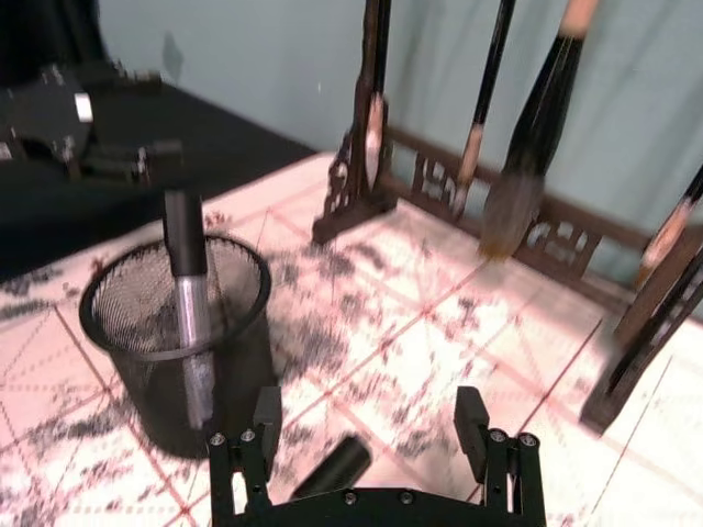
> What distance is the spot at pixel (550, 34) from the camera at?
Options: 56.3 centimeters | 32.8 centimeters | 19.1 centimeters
32.8 centimeters
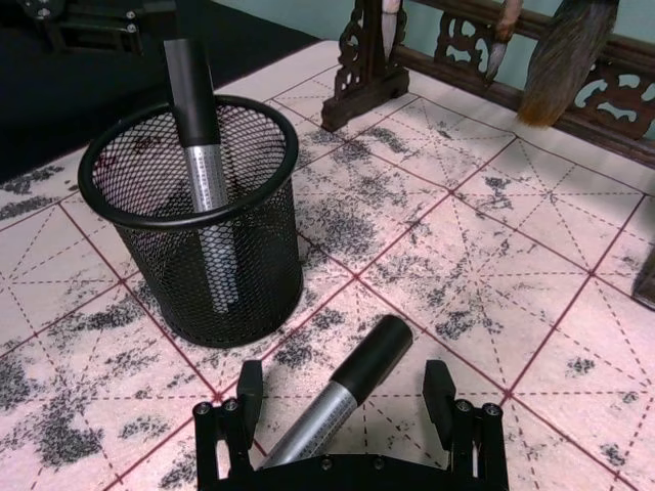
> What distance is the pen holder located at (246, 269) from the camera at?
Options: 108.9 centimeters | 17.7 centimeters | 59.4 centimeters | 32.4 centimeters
17.7 centimeters
